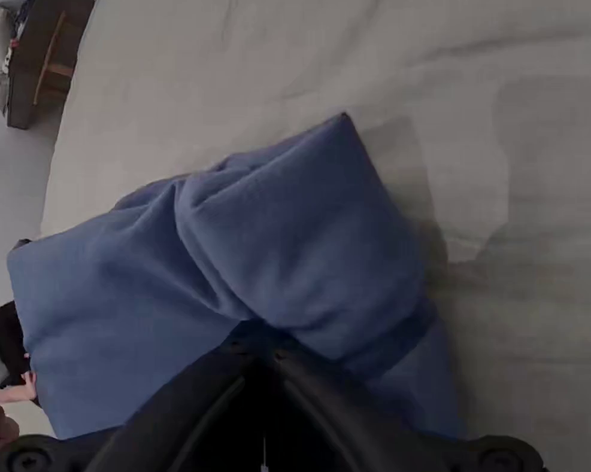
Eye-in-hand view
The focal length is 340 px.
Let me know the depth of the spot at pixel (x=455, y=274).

8.5 centimeters

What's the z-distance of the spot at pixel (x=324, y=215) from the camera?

8.8 centimeters

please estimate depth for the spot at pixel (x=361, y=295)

8.6 centimeters

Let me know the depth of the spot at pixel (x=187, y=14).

21.8 centimeters

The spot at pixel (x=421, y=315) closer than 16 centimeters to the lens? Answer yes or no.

yes

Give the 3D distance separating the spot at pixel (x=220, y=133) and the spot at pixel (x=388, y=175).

10.0 centimeters

